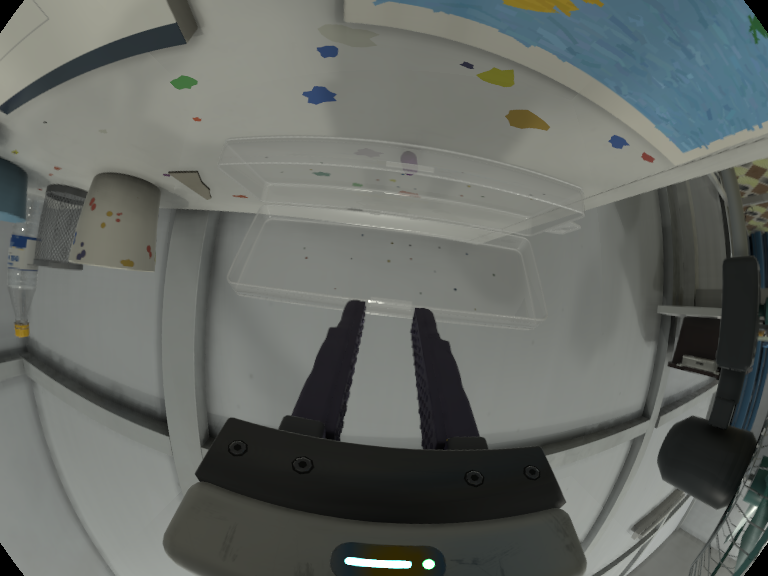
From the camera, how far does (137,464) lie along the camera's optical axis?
30.0 cm

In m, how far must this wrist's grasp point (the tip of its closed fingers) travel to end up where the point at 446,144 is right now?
0.103

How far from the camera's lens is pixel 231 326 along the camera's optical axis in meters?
0.339

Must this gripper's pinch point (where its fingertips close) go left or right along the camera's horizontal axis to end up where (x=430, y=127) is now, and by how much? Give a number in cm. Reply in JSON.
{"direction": "right", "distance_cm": 1.9}

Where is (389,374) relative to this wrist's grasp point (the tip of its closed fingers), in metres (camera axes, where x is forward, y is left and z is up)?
(0.203, -0.005, -0.102)

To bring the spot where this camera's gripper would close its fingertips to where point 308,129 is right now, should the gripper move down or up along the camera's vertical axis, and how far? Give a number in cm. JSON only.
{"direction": "up", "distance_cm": 9.8}

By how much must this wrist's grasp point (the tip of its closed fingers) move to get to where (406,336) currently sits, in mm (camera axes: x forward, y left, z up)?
(207, -28, -49)

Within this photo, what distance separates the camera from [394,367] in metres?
0.372

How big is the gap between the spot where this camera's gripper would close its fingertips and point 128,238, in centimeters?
23.6

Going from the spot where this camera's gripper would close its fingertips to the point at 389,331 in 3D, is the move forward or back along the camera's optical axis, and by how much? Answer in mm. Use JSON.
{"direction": "forward", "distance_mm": 203}

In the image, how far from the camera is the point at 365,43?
0.064 meters

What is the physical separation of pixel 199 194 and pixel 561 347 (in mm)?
571

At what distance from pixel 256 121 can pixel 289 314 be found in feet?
0.898

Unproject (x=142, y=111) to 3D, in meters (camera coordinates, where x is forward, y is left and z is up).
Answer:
(0.084, 0.126, 0.092)

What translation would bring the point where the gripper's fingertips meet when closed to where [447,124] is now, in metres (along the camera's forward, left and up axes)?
(-0.060, -0.025, 0.090)

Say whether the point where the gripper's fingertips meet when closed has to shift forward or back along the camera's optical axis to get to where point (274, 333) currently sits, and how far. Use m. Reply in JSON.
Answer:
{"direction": "forward", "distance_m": 0.181}

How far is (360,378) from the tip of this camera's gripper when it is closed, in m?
0.227

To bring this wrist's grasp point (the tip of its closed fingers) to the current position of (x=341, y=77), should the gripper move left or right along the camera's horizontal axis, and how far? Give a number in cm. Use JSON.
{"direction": "left", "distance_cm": 1.9}

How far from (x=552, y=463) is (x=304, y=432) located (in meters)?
0.543

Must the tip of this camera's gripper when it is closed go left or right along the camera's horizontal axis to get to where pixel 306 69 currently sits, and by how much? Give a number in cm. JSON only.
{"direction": "left", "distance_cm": 3.1}
